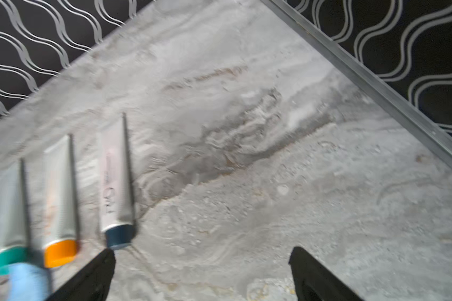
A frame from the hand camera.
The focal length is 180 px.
1. Counting pixel columns from the left edge, does the tube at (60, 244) come after the middle column?
no
2. Would cropping away the left half of this picture keep the tube in view?
no
